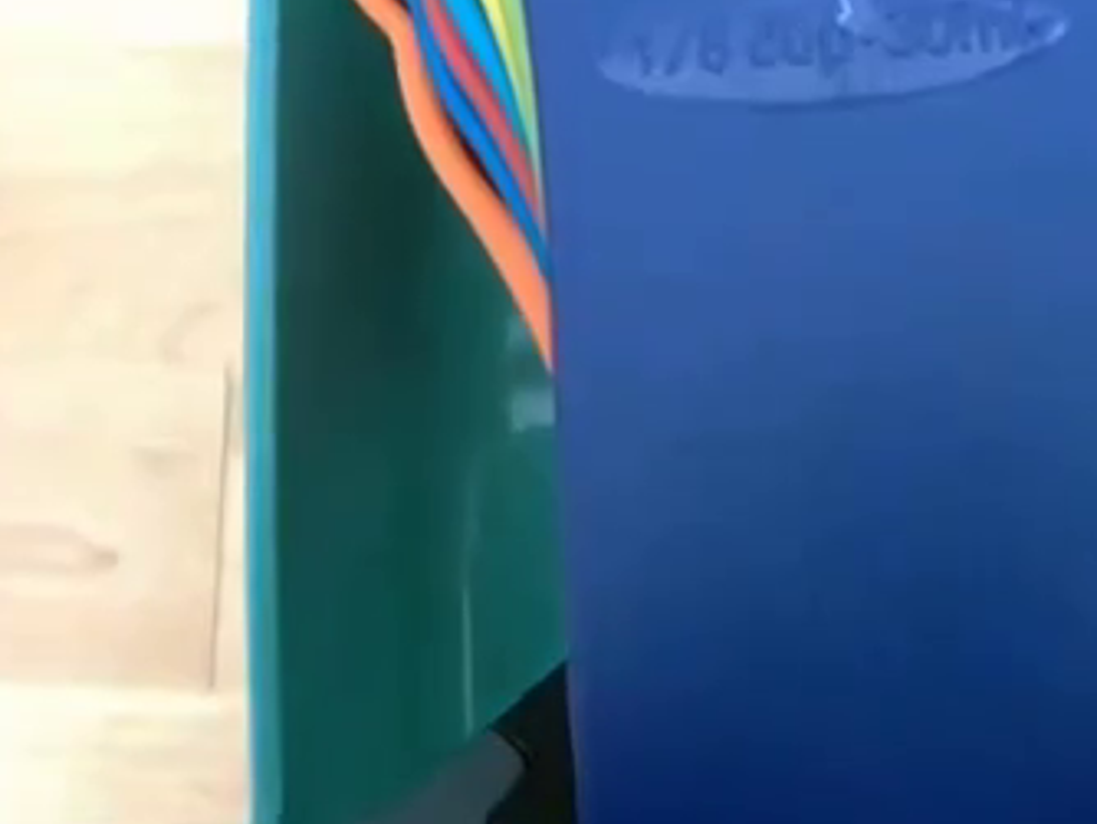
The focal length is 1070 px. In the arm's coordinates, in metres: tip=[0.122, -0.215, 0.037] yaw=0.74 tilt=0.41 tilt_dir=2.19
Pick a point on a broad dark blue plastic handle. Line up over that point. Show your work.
Broad dark blue plastic handle: pixel (839, 64)
Going straight down, the gripper lands at: (804, 634)
Error right in the picture ≈ -0.007 m (as if seen from straight overhead; perspective puts the point's pixel right of the landing spot)
Error up in the picture ≈ 0.037 m
Picture right, in the arm's axes = (cos(yaw), sin(yaw)) = (cos(0.74), sin(0.74)) = (0.738, 0.674)
Picture up, in the arm's axes = (-sin(yaw), cos(yaw)) = (-0.674, 0.738)
Move = error right × picture right + error up × picture up = -0.007 × (0.738, 0.674) + 0.037 × (-0.674, 0.738) = (-0.030, 0.023) m
Target = tip + move = (0.122, -0.215) + (-0.030, 0.023) = (0.092, -0.192) m
Distance to move = √((-0.030)² + 0.023²) = 0.038 m
Already lined up (within 0.02 m)? 0.038 ≥ 0.02, so no
